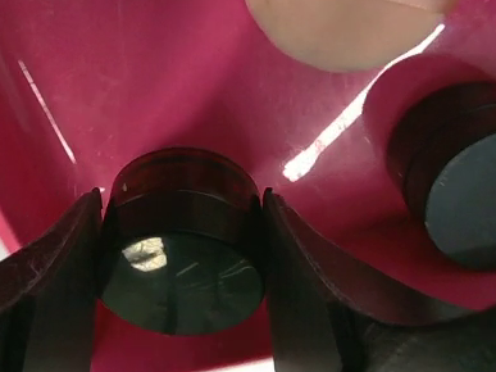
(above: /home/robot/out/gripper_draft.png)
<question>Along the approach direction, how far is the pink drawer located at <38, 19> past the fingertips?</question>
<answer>0.040 m</answer>
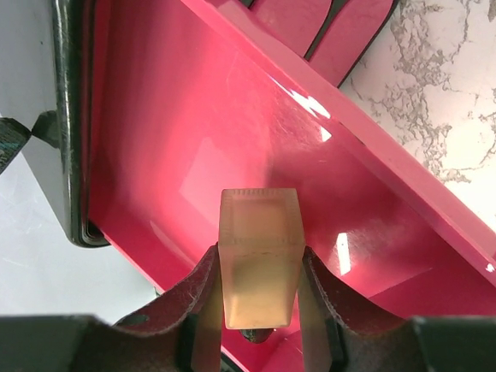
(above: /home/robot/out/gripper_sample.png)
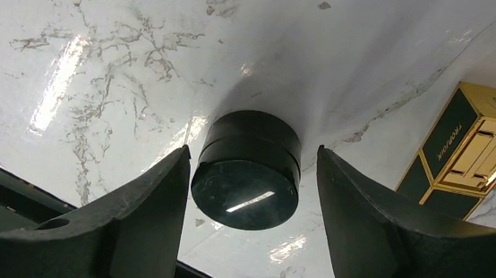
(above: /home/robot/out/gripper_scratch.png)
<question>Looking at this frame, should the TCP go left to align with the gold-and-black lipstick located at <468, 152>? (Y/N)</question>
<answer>N</answer>
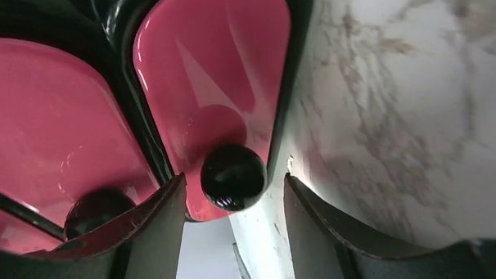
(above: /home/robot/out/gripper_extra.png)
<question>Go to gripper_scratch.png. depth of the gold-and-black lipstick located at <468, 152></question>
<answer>0.131 m</answer>
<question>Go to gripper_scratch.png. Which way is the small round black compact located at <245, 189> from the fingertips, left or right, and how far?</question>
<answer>0.003 m to the left</answer>
